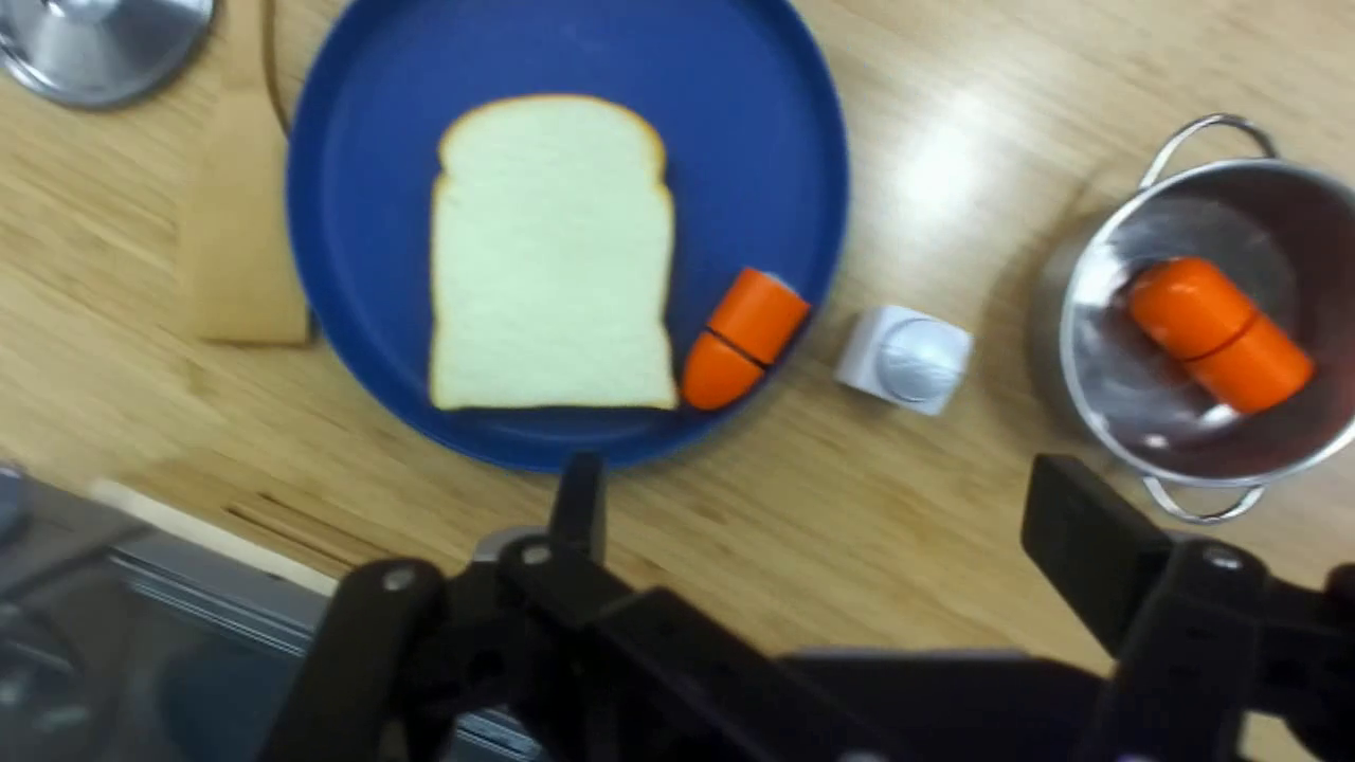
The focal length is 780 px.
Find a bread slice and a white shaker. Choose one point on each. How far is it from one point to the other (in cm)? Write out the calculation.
Bread slice: pixel (553, 254), depth ≈ 33.4 cm
White shaker: pixel (910, 360), depth ≈ 28.9 cm
Offset in the image plane ≈ 14.8 cm
Depth offset = 33.4 - 28.9 = 4.5 cm
Straight-line distance = sqrt(offset in the image plane^2 + depth offset^2) = sqrt(14.8^2 + 4.5^2) = 15.5 cm
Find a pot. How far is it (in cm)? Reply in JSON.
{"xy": [1296, 229], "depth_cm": 30.6}
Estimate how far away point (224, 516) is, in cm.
32.5
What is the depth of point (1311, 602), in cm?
11.3
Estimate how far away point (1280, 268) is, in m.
0.324
